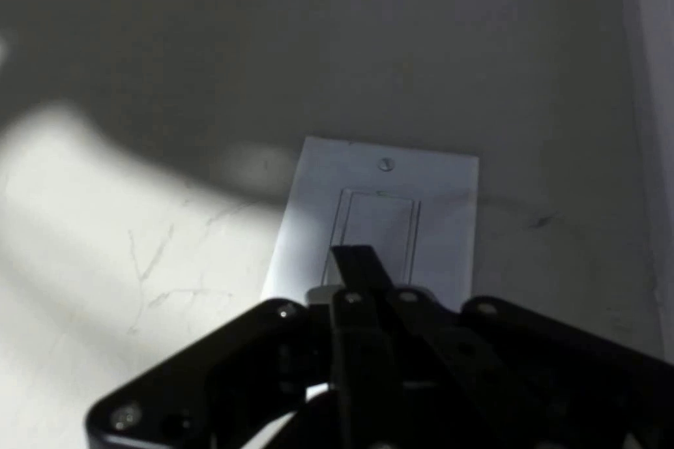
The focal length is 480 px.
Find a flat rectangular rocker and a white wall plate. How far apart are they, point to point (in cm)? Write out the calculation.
Flat rectangular rocker: at (379, 219), depth ≈ 20.7 cm
White wall plate: at (446, 227), depth ≈ 20.2 cm
Gap in the image plane ≈ 2.7 cm
Depth gap = 20.7 − 20.2 = 0.5 cm
Distance = √(gap in the image plane² + depth gap²) = √(2.7² + 0.5²) = 2.7 cm
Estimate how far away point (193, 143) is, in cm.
24.3
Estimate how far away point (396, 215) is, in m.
0.207
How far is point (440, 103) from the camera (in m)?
0.238
